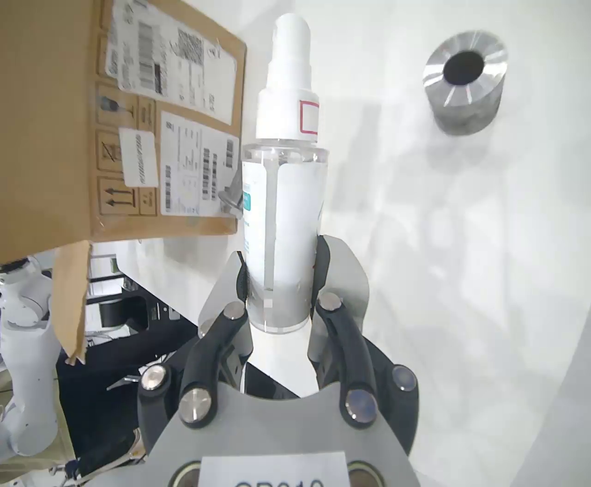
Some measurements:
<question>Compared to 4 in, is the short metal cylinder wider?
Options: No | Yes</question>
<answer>No</answer>
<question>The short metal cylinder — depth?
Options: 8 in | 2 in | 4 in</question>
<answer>4 in</answer>
